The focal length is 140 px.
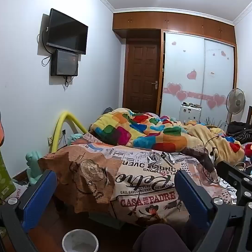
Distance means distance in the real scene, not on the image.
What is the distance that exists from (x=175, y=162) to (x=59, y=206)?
33.71 inches

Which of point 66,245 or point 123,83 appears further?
point 123,83

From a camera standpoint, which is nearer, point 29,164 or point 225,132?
point 29,164

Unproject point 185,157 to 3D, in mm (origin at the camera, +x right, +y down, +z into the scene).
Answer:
(386, 200, 841)

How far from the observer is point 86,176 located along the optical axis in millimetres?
612

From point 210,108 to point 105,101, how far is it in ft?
6.84

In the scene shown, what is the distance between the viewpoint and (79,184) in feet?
1.95

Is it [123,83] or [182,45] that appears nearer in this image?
[182,45]

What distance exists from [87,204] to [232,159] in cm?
107.2

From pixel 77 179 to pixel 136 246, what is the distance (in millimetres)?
412

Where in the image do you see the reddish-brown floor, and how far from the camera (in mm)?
(50, 240), 574 mm

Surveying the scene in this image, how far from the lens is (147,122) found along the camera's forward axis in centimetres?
136.5

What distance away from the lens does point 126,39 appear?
305.3 cm

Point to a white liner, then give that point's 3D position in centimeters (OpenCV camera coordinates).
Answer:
[80,246], at (-25.5, 71.3, 57.8)

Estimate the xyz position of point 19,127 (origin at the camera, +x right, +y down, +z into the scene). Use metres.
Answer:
(-0.953, 0.001, 1.010)

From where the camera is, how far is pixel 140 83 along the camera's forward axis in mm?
3295

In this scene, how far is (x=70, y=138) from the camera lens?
1.18 meters

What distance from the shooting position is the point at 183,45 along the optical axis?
220.7 centimetres

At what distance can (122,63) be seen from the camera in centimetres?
325.6
